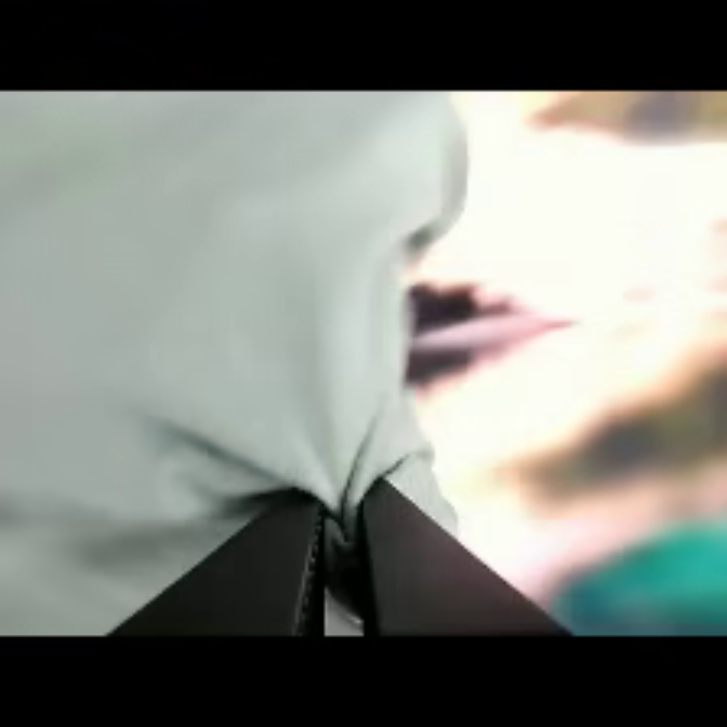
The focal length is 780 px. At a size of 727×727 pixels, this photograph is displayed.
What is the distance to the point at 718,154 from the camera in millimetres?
350
